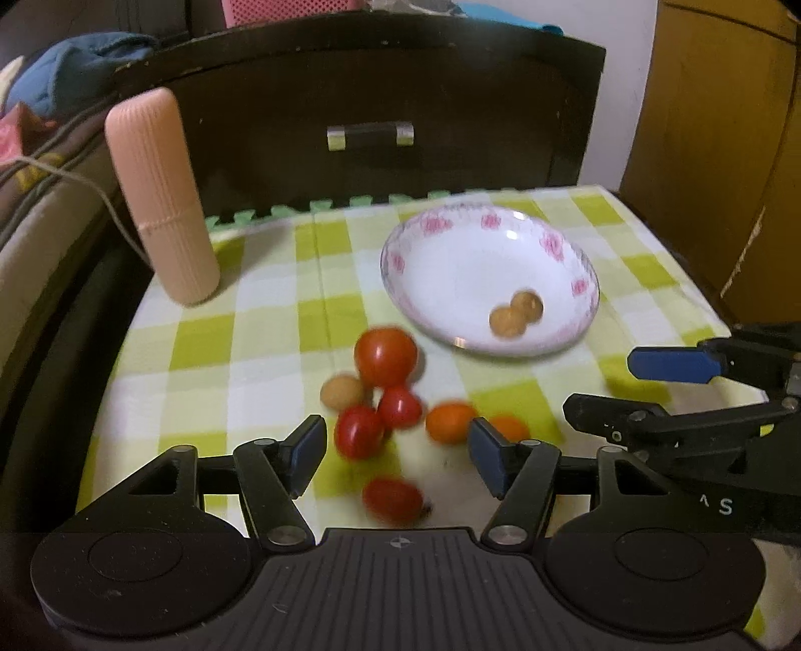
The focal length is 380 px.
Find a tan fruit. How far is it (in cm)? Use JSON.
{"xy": [341, 393], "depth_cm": 23.2}
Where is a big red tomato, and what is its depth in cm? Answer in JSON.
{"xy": [385, 355], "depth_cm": 23.6}
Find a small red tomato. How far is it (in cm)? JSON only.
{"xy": [393, 501], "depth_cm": 18.8}
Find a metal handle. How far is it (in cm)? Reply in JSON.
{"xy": [370, 134], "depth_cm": 34.7}
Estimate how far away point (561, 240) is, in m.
0.323
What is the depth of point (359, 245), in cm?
36.1
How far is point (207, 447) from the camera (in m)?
0.221
